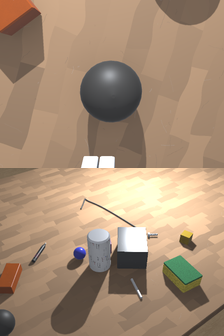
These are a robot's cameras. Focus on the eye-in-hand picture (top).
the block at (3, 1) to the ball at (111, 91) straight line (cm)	14.2
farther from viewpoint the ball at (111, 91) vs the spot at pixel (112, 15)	spot at pixel (112, 15)
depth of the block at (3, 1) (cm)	21.6
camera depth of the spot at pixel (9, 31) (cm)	23.1
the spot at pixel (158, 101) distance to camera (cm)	26.8
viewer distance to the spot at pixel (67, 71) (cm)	25.6
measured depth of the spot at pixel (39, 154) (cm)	26.6
